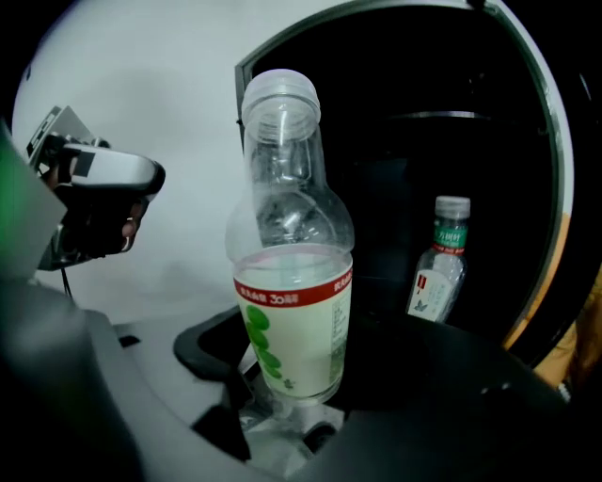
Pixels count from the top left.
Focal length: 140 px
> Can you tell how far pixel x=428, y=260 is from the camera? No need to be exact.
14 centimetres
> Where along the depth axis is pixel x=430, y=258, counting from the camera? No need to be exact.
14 centimetres
> How far does the camera sit from pixel x=416, y=313? No need to be exact.
15 centimetres
> Find the depth of pixel x=268, y=321. No need to be exact.
5 centimetres
